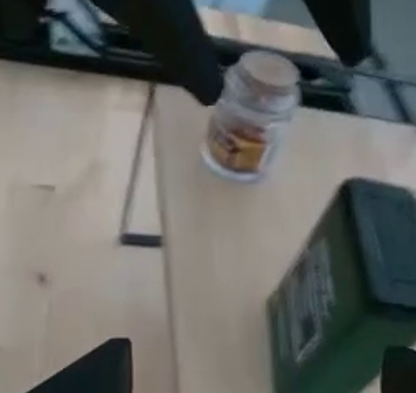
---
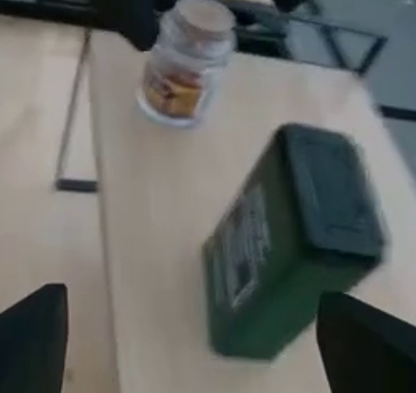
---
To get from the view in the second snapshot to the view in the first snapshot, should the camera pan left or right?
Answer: left
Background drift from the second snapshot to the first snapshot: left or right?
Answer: right
